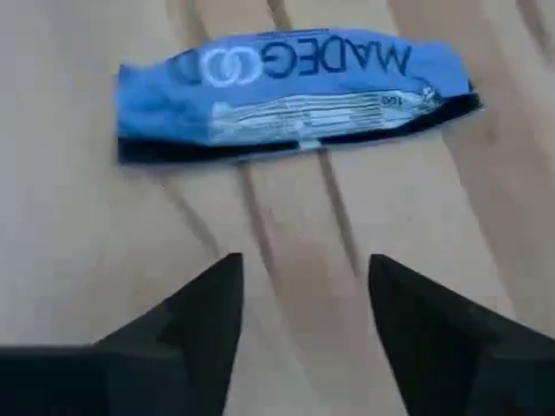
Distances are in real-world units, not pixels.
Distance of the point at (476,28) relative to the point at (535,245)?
about 8.7 cm
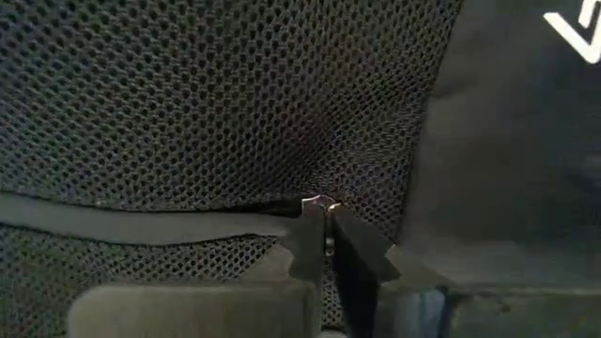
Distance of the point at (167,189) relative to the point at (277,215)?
about 3.8 cm
